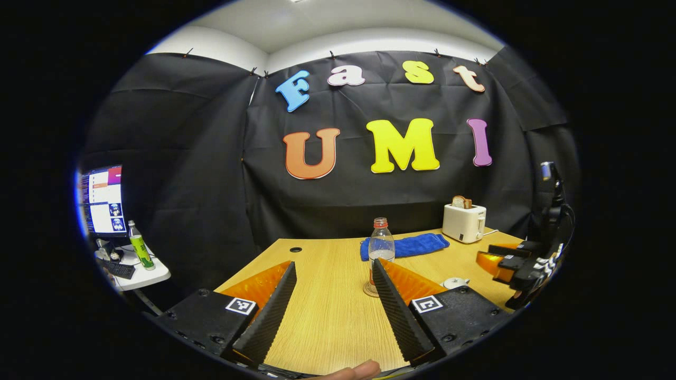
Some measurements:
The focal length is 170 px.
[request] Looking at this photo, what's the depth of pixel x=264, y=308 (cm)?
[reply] It's about 6.9cm away.
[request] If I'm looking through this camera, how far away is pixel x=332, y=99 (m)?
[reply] Approximately 0.776m.
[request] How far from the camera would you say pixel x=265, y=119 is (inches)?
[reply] I'd say 32.0in.
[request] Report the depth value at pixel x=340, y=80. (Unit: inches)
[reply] It's about 29.9in away.
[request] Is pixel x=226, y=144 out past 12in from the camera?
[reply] Yes.
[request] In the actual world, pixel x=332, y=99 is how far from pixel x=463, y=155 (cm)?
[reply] It comes to 75.7cm.
